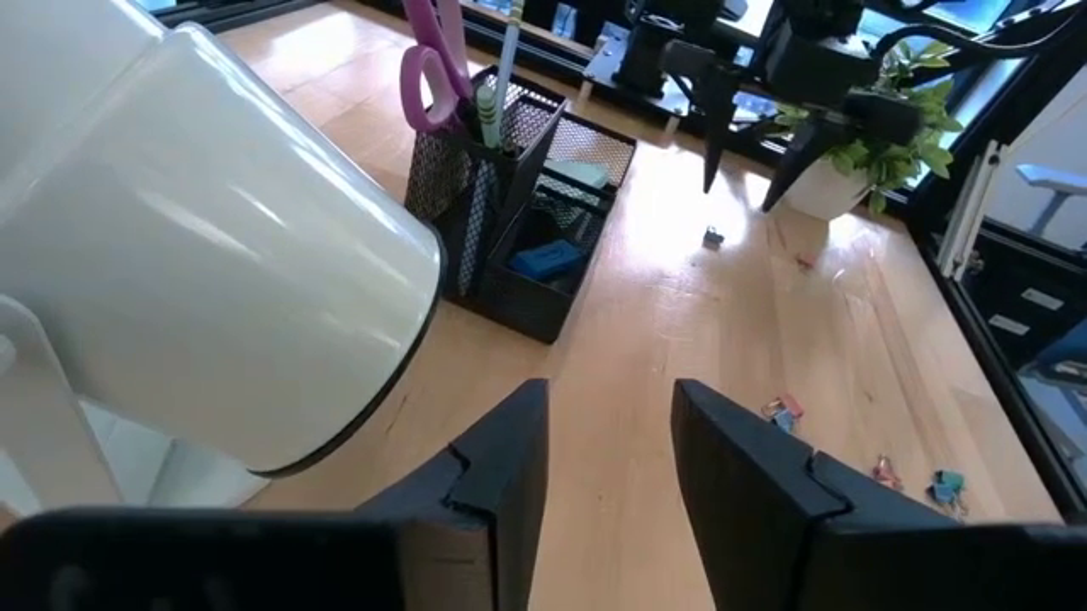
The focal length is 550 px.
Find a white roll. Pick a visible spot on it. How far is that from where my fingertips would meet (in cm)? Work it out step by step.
Where the fingertips would meet: at (599, 407), depth ≈ 11.0 cm
White roll: at (189, 255), depth ≈ 13.0 cm
Ahead = object depth - fingertip depth = 13.0 - 11.0 = 2.0 cm
Right of the fingertips ≈ -9.6 cm
Down from the fingertips ≈ -3.2 cm
Distance = sqrt(ahead^2 + right^2 + down^2) = sqrt(2.0^2 + (-9.6)^2 + (-3.2)^2) = 10.3 cm
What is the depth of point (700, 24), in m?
0.56
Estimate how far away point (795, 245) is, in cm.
51.3
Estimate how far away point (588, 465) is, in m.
0.27
